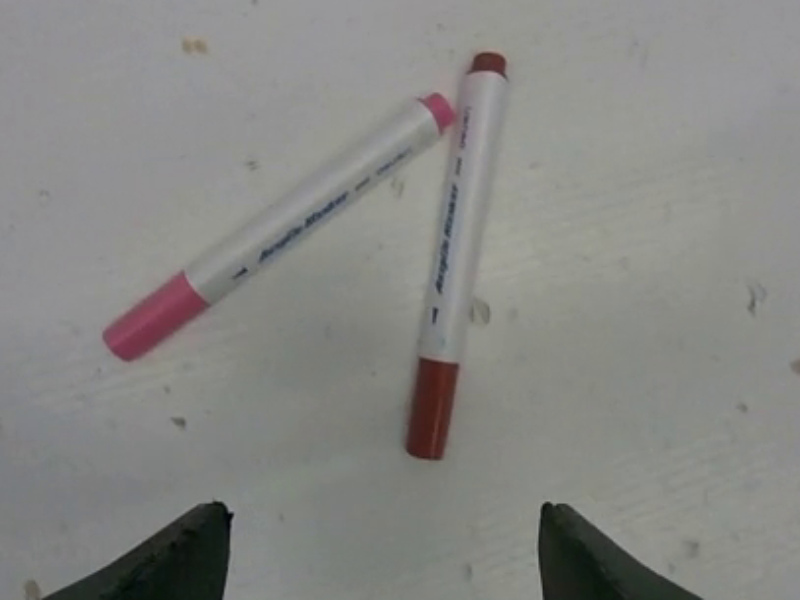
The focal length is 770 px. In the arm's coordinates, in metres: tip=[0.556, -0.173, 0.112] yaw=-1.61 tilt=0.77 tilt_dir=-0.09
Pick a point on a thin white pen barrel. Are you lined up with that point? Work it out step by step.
Thin white pen barrel: at (327, 191)
Going straight down, the gripper lands at: (390, 440)
Error right in the picture: about -0.019 m
Error up in the picture: about 0.074 m
Picture right, in the arm's axes = (cos(yaw), sin(yaw)) = (cos(-1.61), sin(-1.61)) = (-0.039, -0.999)
Picture up, in the arm's axes = (-sin(yaw), cos(yaw)) = (0.999, -0.039)
Move = error right * picture right + error up * picture up = -0.019 * (-0.039, -0.999) + 0.074 * (0.999, -0.039) = (0.075, 0.016) m
Target = tip + move = (0.556, -0.173) + (0.075, 0.016) = (0.631, -0.157) m
Length of the move = sqrt(0.075^2 + 0.016^2) = 0.077 m
Lined up (within 0.02 m)? 0.077 >= 0.02, so no
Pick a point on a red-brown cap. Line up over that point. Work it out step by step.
Red-brown cap: at (435, 376)
Going straight down, the gripper lands at: (390, 440)
Error right in the picture: about 0.014 m
Error up in the picture: about 0.021 m
Picture right, in the arm's axes = (cos(yaw), sin(yaw)) = (cos(-1.61), sin(-1.61)) = (-0.039, -0.999)
Picture up, in the arm's axes = (-sin(yaw), cos(yaw)) = (0.999, -0.039)
Move = error right * picture right + error up * picture up = 0.014 * (-0.039, -0.999) + 0.021 * (0.999, -0.039) = (0.020, -0.015) m
Target = tip + move = (0.556, -0.173) + (0.020, -0.015) = (0.576, -0.188) m
Length of the move = sqrt(0.020^2 + (-0.015)^2) = 0.025 m
Lined up to begin with (within 0.02 m)? 0.025 >= 0.02, so no
